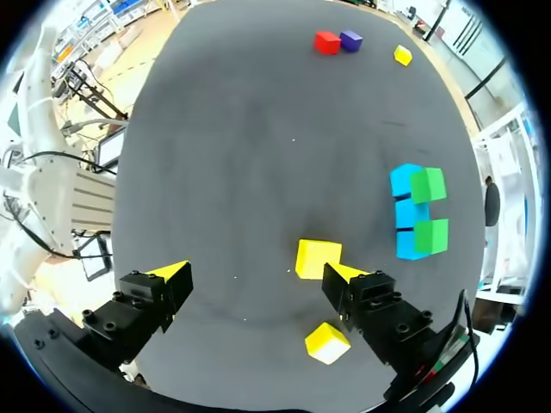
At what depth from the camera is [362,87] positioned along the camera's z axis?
0.19 metres

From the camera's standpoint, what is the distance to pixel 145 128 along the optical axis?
7.36 inches

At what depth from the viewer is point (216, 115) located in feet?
0.61

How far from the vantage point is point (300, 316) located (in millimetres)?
151

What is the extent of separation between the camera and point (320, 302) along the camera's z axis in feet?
0.50

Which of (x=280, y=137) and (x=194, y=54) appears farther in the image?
(x=194, y=54)

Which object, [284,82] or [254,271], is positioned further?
[284,82]

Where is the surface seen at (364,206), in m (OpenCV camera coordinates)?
(0.103, 0.006, 0.165)

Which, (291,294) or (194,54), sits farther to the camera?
(194,54)

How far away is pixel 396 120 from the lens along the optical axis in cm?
18.0

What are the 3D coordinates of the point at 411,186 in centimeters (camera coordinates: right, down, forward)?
(14.7, -1.4, 13.7)

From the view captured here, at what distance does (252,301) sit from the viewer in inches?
6.08

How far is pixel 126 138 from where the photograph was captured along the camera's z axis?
0.19 meters

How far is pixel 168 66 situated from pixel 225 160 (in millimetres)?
216

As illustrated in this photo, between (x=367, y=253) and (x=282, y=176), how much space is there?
4.58 inches

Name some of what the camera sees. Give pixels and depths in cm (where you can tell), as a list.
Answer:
- green cube [432, 236]
- yellow cube [318, 259]: 13.0 cm

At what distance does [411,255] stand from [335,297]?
0.12m

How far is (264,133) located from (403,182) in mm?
157
